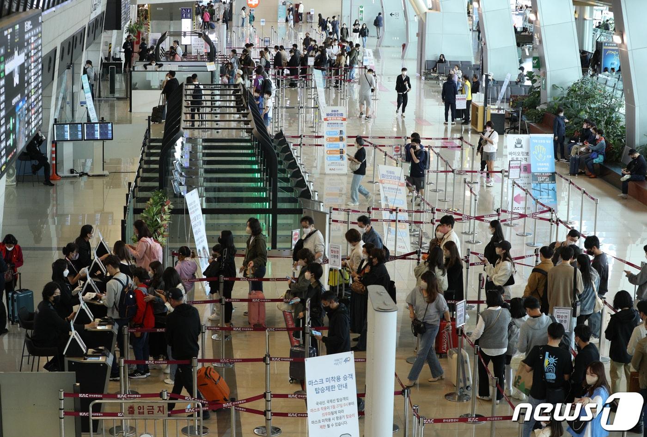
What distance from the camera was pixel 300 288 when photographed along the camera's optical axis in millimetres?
9570

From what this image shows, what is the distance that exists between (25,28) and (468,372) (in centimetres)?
706

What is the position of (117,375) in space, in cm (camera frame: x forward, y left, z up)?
(930, 234, -179)

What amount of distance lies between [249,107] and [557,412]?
14039mm

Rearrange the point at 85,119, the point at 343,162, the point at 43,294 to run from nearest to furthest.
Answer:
the point at 43,294, the point at 343,162, the point at 85,119

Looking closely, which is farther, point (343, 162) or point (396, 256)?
point (343, 162)

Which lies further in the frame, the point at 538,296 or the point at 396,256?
the point at 396,256

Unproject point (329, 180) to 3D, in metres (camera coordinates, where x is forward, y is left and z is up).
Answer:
(18.59, -0.14, 0.85)

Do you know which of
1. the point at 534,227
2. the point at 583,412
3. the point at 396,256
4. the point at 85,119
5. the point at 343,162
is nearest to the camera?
the point at 583,412

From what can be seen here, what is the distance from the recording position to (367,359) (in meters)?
6.30

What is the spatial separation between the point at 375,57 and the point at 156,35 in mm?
11639

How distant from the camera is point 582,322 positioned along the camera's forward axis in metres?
9.64

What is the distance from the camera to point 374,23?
53656 millimetres

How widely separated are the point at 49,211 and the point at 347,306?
8397 millimetres

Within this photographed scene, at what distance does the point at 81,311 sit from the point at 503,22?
81.5ft

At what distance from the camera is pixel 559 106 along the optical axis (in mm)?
23500

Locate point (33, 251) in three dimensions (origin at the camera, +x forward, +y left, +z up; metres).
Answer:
(13.99, 4.96, -0.56)

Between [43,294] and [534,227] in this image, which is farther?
[534,227]

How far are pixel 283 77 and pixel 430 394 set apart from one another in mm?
22857

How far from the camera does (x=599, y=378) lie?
6809mm

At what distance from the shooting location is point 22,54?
1045cm

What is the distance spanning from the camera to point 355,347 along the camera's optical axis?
1001 centimetres

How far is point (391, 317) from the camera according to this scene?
6.03 m
